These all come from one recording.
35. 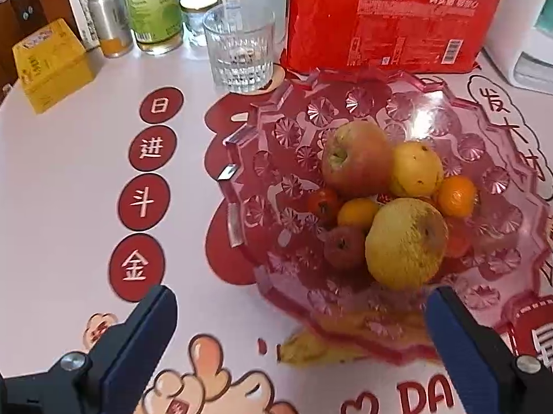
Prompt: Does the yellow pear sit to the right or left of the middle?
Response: right

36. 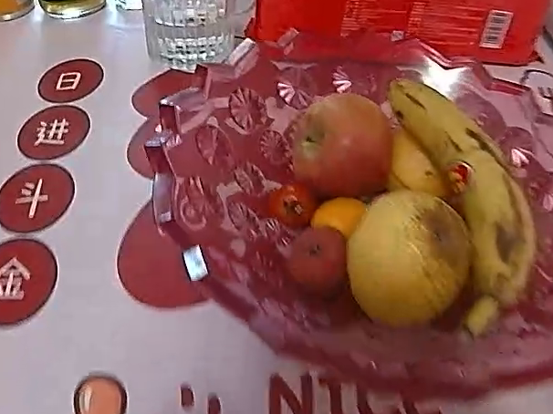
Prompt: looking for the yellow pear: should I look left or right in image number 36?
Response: right

